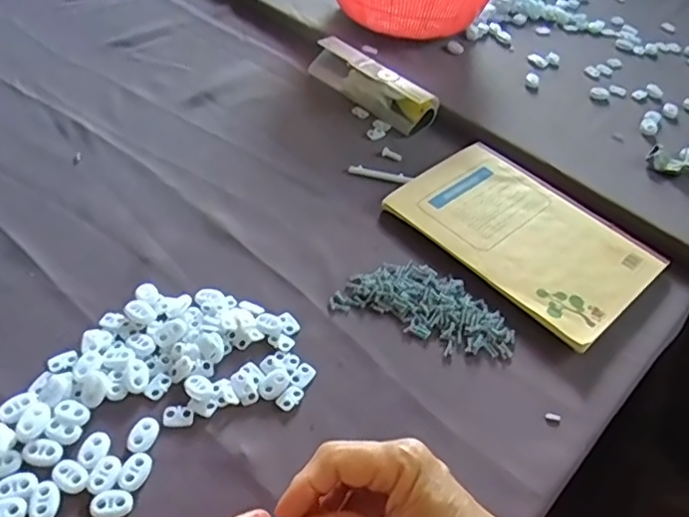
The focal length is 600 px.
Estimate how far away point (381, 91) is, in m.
0.624
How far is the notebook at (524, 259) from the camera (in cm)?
52.1
